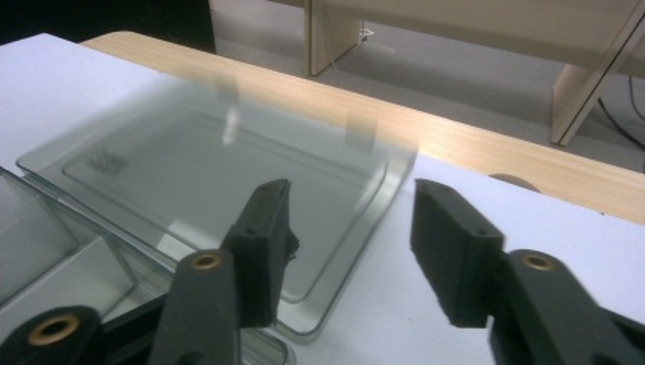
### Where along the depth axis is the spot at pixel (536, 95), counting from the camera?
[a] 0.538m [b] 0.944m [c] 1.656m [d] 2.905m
[c]

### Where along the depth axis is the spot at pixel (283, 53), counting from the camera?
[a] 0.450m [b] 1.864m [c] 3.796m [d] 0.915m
[b]

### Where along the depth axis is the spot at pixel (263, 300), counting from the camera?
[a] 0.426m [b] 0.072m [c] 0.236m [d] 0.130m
[b]

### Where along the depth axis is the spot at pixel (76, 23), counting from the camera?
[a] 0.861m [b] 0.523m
[a]

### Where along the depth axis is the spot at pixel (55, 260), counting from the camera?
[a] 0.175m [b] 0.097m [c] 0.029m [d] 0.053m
[a]

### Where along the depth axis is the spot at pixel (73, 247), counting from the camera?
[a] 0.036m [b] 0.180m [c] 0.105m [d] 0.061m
[b]

